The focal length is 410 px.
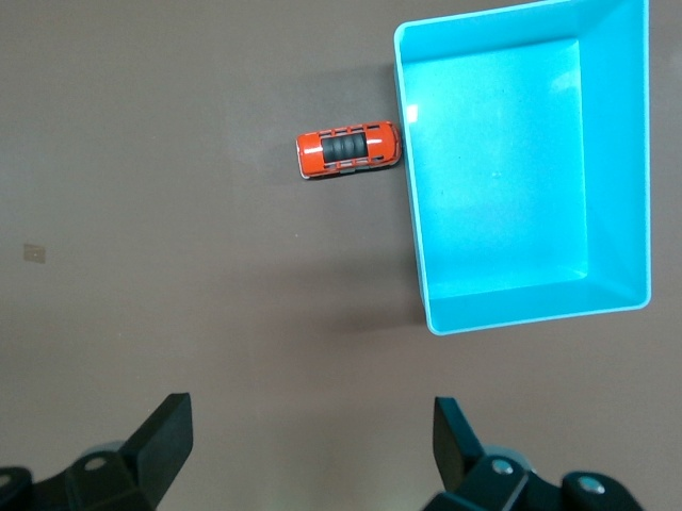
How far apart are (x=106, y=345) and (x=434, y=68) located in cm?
56.5

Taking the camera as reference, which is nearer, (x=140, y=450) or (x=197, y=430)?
(x=140, y=450)

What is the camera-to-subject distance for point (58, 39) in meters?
0.496

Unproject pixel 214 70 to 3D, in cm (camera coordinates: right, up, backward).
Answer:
(-15.7, 22.8, -50.0)

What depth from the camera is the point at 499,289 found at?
0.542 meters

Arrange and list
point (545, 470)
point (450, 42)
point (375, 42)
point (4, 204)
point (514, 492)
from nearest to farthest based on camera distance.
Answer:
point (514, 492)
point (450, 42)
point (375, 42)
point (4, 204)
point (545, 470)

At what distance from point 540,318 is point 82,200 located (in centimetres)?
57.5

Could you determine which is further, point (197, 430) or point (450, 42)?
point (197, 430)

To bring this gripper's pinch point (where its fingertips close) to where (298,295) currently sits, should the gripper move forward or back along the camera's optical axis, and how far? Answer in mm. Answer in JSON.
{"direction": "forward", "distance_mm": 384}

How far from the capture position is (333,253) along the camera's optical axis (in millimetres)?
537

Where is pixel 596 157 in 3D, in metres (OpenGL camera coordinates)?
(0.301, 0.120, -0.487)

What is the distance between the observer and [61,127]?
514 millimetres

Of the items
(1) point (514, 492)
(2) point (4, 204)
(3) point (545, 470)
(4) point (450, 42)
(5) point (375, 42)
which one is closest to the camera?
(1) point (514, 492)

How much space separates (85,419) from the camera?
0.586 meters

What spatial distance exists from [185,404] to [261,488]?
540 mm

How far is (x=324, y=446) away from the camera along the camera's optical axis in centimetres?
58.6

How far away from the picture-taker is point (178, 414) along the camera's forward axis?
0.138 metres

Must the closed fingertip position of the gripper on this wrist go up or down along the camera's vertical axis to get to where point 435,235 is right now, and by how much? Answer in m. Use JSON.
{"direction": "up", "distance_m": 0.087}

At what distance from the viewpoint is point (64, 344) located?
56.6cm

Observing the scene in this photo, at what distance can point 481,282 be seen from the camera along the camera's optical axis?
1.775 ft

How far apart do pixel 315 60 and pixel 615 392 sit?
593 mm

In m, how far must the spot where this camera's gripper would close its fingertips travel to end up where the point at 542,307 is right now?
0.388

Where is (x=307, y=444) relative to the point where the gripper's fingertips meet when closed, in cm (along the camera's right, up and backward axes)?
(-4.1, -20.8, -42.2)

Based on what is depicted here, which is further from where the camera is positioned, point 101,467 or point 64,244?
point 64,244

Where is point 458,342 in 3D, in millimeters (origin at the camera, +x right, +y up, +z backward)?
(155, -115, -555)

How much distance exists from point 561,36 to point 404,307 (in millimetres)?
373

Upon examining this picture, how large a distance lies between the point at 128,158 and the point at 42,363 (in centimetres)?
31.8
